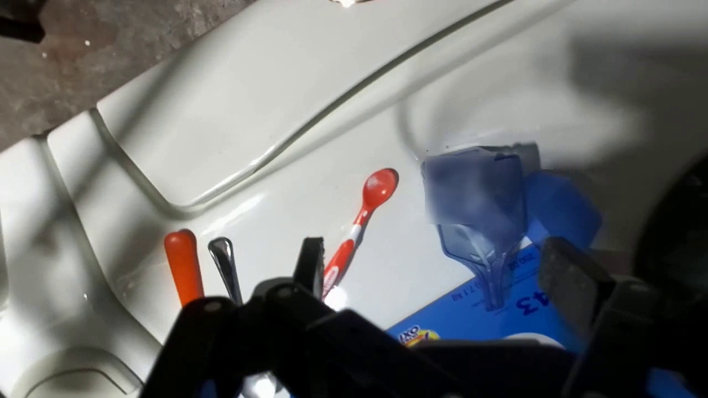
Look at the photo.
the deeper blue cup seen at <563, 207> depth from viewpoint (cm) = 31.5
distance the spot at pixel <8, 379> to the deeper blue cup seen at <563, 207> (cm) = 51.8
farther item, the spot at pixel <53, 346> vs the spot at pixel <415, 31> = spot at pixel <53, 346>
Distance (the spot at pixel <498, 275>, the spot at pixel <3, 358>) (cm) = 45.4
